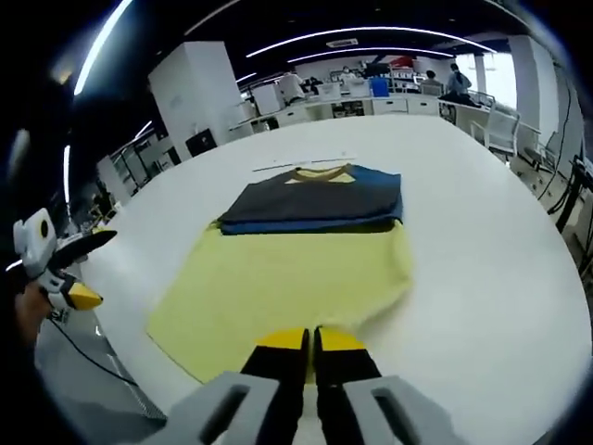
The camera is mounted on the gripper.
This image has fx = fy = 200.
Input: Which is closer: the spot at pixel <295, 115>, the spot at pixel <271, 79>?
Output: spot at pixel <295, 115>
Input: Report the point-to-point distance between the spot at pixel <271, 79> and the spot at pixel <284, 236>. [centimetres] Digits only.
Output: 634
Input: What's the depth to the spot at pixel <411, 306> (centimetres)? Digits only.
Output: 16
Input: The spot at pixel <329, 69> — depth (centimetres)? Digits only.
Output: 440
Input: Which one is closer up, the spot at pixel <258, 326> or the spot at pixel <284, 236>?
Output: spot at pixel <258, 326>
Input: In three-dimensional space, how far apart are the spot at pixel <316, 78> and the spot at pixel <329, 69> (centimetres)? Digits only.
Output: 52
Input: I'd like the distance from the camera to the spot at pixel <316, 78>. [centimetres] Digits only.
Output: 465
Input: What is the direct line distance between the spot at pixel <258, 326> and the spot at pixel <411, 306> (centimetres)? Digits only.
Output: 16
